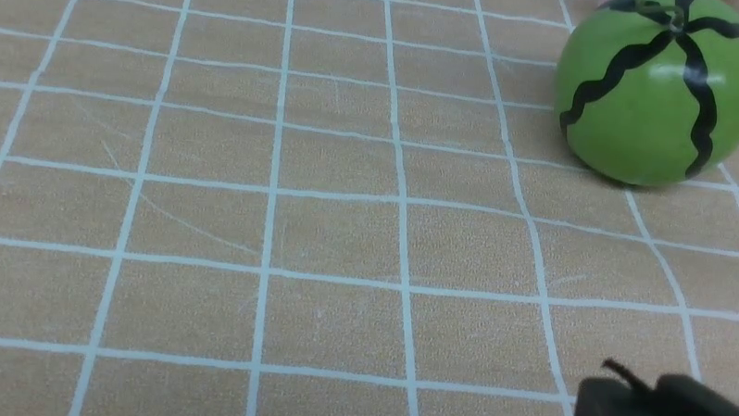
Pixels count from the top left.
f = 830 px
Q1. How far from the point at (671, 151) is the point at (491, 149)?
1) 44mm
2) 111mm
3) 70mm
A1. 3) 70mm

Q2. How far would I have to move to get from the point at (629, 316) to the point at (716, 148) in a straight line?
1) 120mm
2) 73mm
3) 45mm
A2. 2) 73mm

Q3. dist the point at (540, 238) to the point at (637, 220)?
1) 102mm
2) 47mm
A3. 2) 47mm

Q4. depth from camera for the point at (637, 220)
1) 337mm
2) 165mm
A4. 1) 337mm

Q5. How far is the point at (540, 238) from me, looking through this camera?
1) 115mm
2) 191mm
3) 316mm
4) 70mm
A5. 3) 316mm

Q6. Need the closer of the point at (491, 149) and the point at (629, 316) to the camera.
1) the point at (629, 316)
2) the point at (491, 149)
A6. 1) the point at (629, 316)

